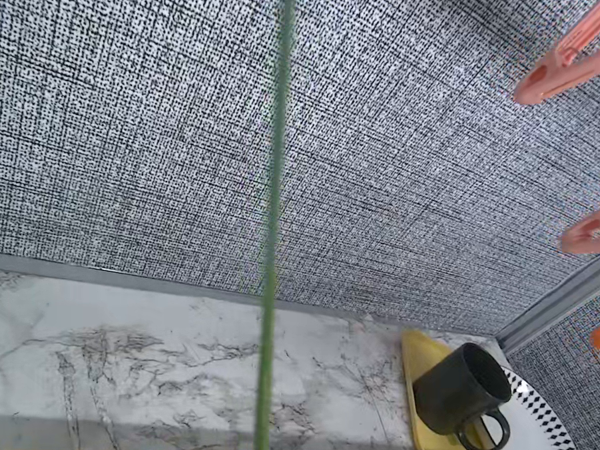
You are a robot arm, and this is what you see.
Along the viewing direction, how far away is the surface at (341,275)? 64.4 centimeters
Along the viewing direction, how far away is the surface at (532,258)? 76.4 centimeters
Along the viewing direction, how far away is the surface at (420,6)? 43.2 centimeters
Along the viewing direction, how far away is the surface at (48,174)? 41.0 centimeters
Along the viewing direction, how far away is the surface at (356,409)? 54.0 centimeters
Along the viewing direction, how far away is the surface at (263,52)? 40.9 centimeters
